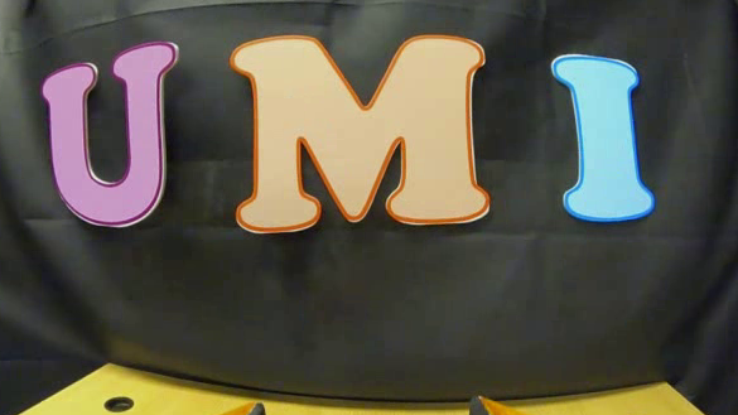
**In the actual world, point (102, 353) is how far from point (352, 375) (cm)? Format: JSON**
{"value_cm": 48.5}

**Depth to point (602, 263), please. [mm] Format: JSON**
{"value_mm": 523}

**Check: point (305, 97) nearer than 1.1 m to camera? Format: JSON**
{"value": true}

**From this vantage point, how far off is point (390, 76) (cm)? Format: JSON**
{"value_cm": 54.3}

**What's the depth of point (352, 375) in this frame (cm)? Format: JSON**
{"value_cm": 55.5}

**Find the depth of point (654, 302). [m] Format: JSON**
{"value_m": 0.513}

